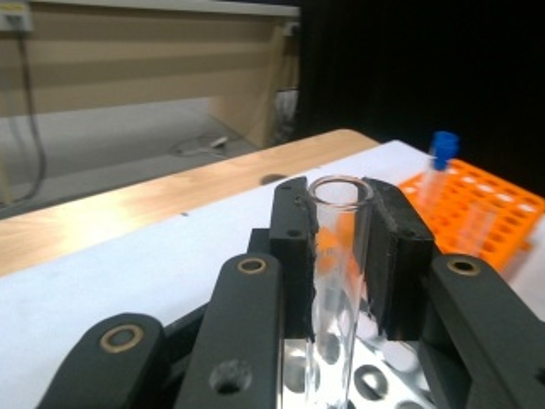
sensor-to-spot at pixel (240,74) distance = 1.76 metres
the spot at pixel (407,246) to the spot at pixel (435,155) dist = 0.23 metres
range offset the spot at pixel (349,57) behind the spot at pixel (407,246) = 1.30 metres
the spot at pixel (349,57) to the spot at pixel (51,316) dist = 1.35 metres
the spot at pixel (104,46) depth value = 1.35 metres
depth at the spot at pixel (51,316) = 0.26 metres
